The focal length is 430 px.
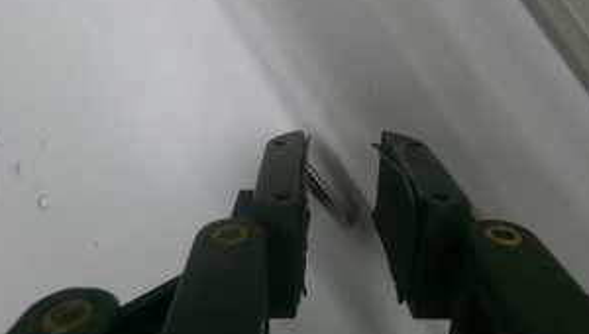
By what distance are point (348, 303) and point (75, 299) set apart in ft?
0.217

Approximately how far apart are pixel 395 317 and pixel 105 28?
10.9cm

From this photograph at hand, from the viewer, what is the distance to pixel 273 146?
0.094m

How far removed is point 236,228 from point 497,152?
0.074m

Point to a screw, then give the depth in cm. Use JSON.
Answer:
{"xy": [330, 195], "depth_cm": 11.0}

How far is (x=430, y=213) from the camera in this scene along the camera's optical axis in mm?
71

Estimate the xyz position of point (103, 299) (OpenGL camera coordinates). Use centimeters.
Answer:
(-2.7, -1.9, -6.2)

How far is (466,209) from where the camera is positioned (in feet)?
0.231

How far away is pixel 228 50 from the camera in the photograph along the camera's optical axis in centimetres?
11.5

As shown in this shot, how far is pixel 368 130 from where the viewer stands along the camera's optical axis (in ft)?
0.366

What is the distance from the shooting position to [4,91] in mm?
117

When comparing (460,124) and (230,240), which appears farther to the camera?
(460,124)

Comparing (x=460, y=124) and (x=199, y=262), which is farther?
(x=460, y=124)

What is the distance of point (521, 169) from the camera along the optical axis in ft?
0.356

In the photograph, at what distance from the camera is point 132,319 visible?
6.4 centimetres

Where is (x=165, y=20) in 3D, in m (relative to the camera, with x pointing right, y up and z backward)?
(-0.035, 0.040, -0.117)

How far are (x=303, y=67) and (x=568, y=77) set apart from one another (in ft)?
0.232
